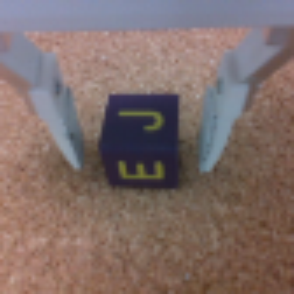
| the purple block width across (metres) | 0.034 |
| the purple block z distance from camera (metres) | 0.170 |
